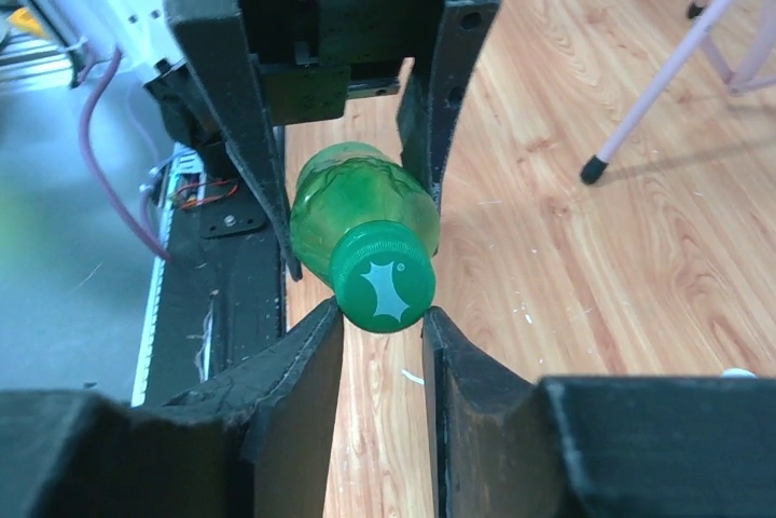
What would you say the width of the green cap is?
The true width of the green cap is 2.9 cm.
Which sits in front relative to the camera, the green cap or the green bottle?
Of the green cap and the green bottle, the lower depth value goes to the green cap.
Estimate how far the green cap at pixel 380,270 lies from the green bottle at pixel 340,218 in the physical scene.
Taking depth into account, the green bottle at pixel 340,218 and the green cap at pixel 380,270 are 4.4 cm apart.
